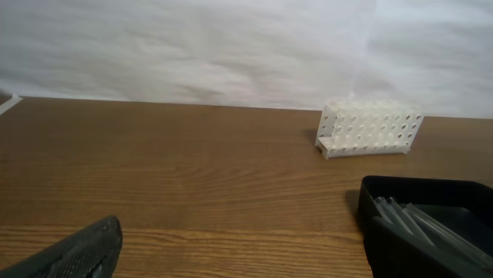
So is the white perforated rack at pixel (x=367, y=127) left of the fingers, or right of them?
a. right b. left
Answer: a
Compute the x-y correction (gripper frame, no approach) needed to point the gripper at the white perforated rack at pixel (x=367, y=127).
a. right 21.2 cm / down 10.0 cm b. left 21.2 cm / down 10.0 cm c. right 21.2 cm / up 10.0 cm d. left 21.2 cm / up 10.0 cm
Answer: a
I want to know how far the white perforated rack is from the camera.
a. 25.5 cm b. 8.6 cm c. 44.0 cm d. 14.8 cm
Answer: c
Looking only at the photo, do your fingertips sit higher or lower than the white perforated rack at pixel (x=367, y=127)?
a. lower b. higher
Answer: a
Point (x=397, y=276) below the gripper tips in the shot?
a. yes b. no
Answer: a
